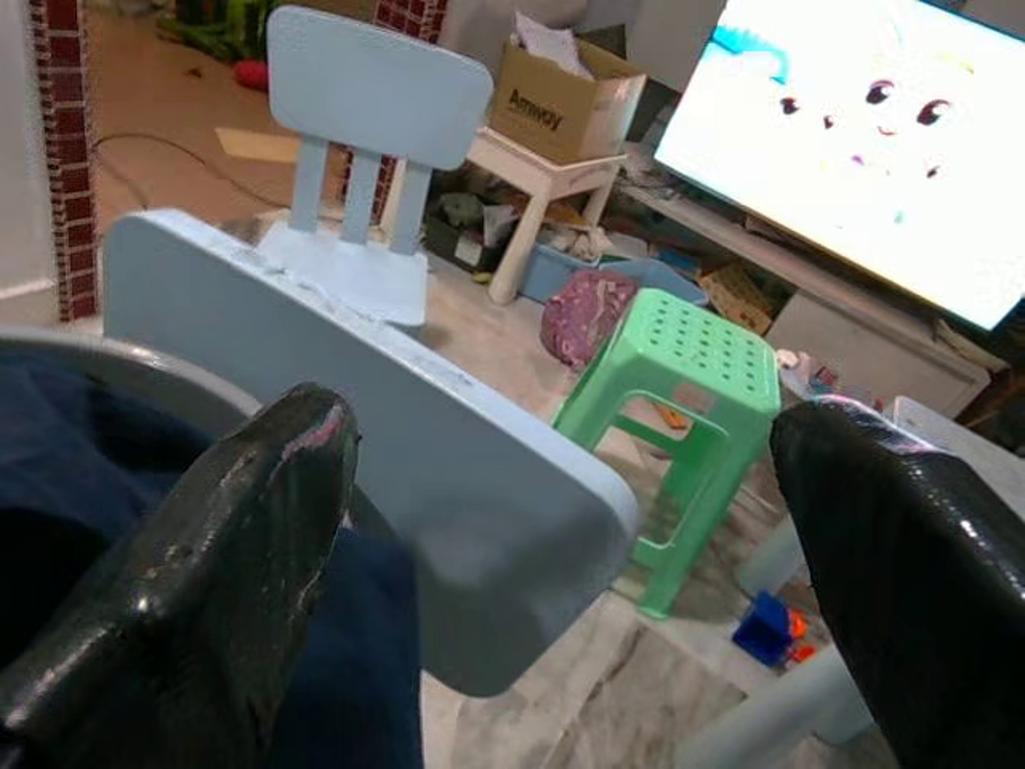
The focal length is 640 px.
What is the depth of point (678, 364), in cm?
88.8
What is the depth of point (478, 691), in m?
0.379
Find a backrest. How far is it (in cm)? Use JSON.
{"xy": [372, 88], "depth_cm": 97.2}
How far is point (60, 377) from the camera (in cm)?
29.9
